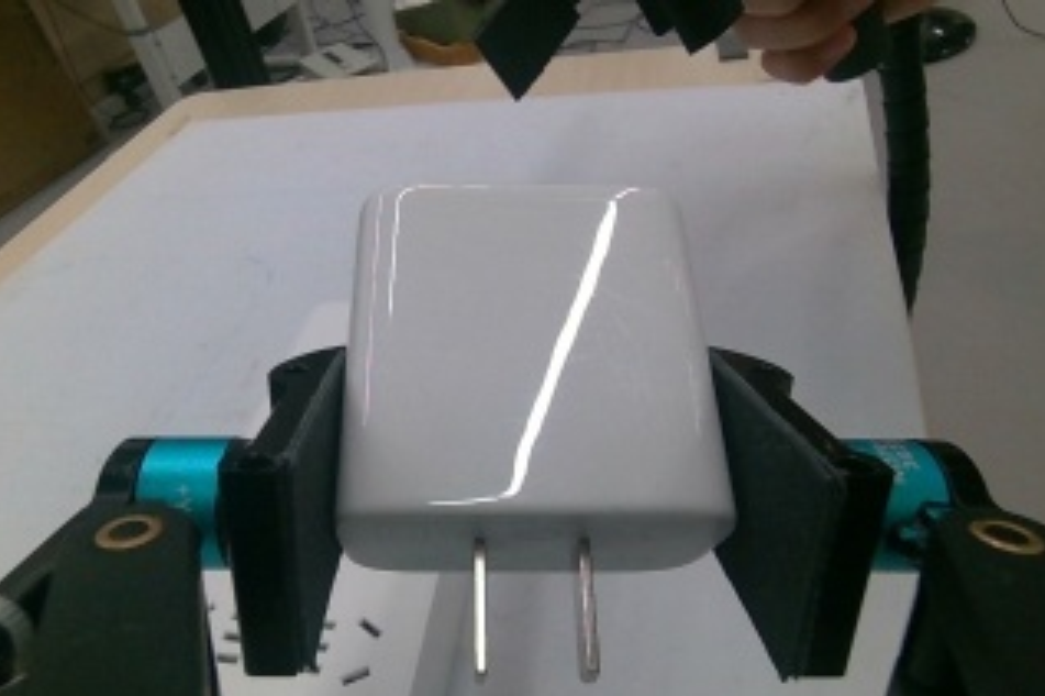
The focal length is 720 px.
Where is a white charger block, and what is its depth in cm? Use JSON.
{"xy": [532, 420], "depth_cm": 9.2}
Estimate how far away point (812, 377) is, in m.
0.271
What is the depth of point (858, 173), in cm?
36.0
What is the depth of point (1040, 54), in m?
1.570
